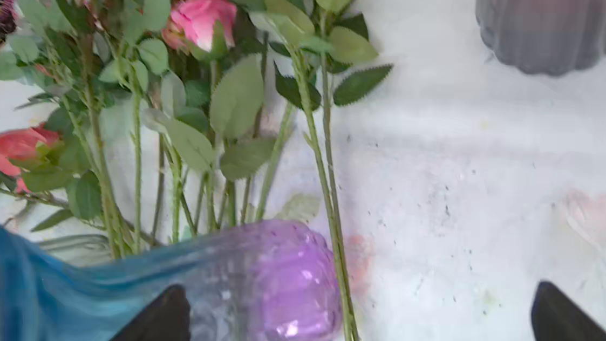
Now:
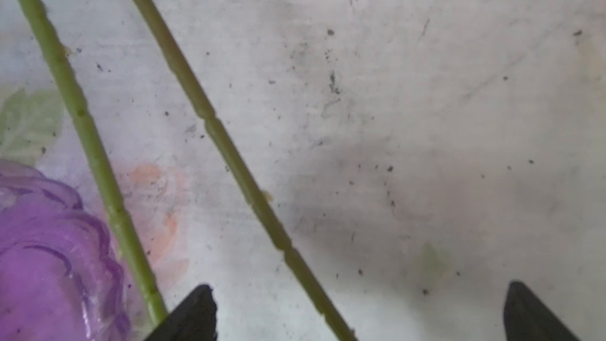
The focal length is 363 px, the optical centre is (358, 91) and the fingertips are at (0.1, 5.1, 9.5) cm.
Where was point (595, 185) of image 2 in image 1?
[562, 271]
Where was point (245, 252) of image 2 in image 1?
[399, 283]
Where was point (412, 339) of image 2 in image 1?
[478, 336]
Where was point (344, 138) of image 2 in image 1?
[450, 235]
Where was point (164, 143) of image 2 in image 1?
[366, 226]
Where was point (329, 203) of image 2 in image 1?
[442, 264]
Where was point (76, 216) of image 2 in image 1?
[323, 251]
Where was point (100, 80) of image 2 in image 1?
[340, 193]
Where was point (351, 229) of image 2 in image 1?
[451, 278]
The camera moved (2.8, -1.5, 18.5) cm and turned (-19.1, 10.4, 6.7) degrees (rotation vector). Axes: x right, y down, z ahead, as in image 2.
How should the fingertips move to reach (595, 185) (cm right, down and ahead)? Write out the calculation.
Same point in image 1: (562, 271)
Lens distortion: small
Corrected for the turn = (562, 271) rotated by (19.1, -10.4, -6.7) degrees = (479, 113)
Parallax in x = 479 - 595 = -116 px
Pixels from centre = 479 - 358 = 121 px
Depth = (focal length * move right - pixels from centre * move ahead) / parallax = (363 * 2.8 - 121 * 18.5) / (-116) = (1016.4 - 2238.5) / (-116) = -1222.1 / (-116) = 10.5 cm
Right of the camera: about 6.9 cm
Down from the camera: about 2.5 cm
Offset = (right, down, depth) - fingertips = (6.9, 2.5, 10.5) - (0.1, 5.1, 9.5) = (6.8, -2.6, 1.0) cm
If I closed now, would that point be between the fingertips? no
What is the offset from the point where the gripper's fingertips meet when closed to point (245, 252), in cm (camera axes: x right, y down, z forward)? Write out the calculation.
Same point in image 1: (399, 283)
Lens distortion: small, but non-square pixels can throw off triangulation
Estimated depth: about 12.8 cm
Right of the camera: about -4.0 cm
Down from the camera: about 5.3 cm
Offset = (right, down, depth) - fingertips = (-4.0, 5.3, 12.8) - (0.1, 5.1, 9.5) = (-4.1, 0.2, 3.3) cm
If I closed now, would that point be between the fingertips? no
